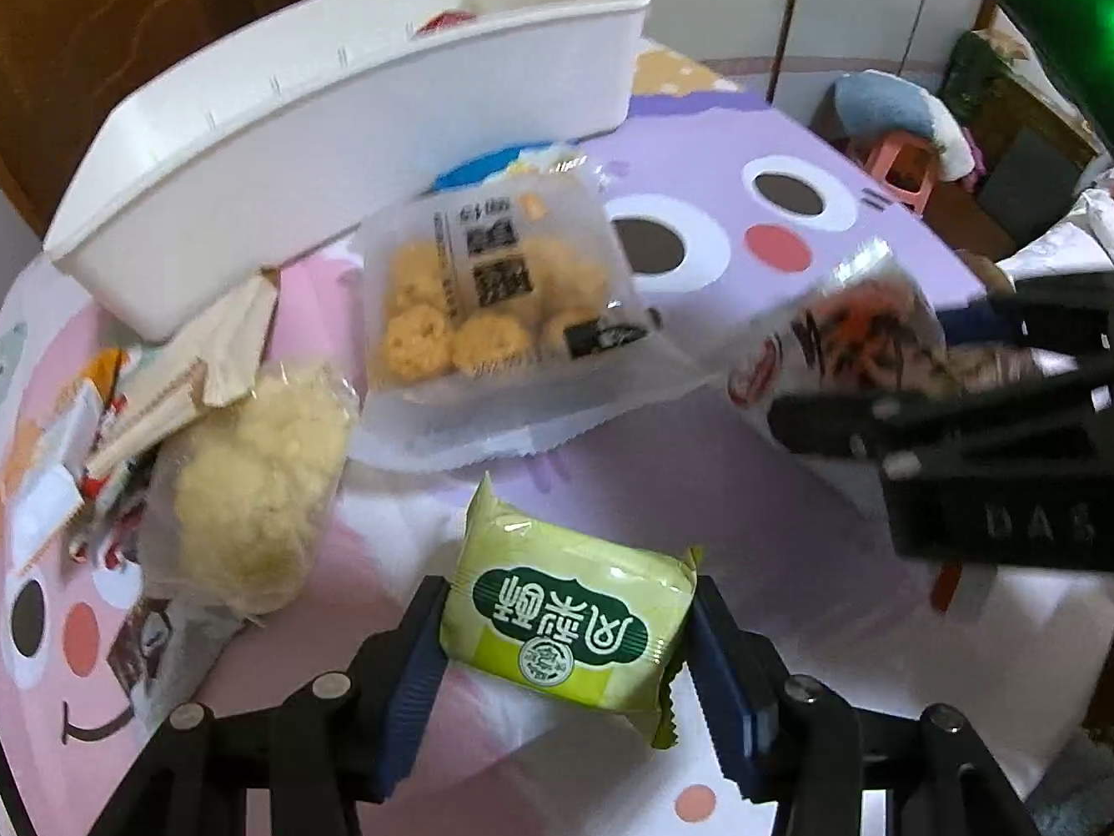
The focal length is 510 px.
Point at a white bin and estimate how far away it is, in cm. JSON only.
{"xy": [319, 114], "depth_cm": 15.8}
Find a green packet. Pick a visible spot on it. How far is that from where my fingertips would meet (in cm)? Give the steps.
Where the fingertips would meet: at (558, 593), depth ≈ 13.1 cm
Green packet: at (569, 615), depth ≈ 10.6 cm
Forward = object depth - fingertip depth = 10.6 - 13.1 = -2.5 cm
Right of the fingertips ≈ 0.2 cm
Down from the fingertips ≈ -0.2 cm
Straight-line distance = sqrt(forward^2 + right^2 + down^2) = sqrt((-2.5)^2 + 0.2^2 + (-0.2)^2) = 2.5 cm
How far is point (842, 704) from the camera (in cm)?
6.7
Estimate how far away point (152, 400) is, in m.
0.120
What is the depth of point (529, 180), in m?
0.175
